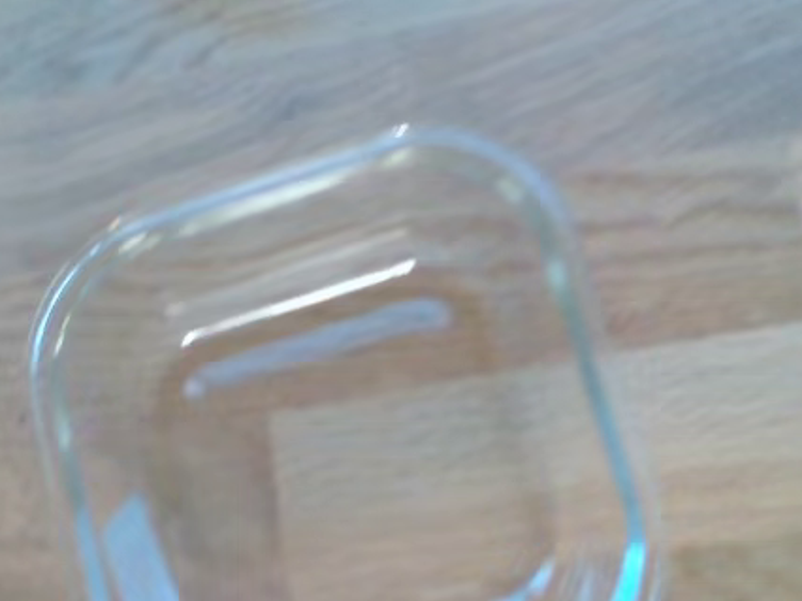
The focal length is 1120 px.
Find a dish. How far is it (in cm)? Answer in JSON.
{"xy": [343, 471], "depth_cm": 30.1}
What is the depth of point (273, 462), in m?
0.303
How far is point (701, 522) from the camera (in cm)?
29.1
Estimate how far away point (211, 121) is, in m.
0.325
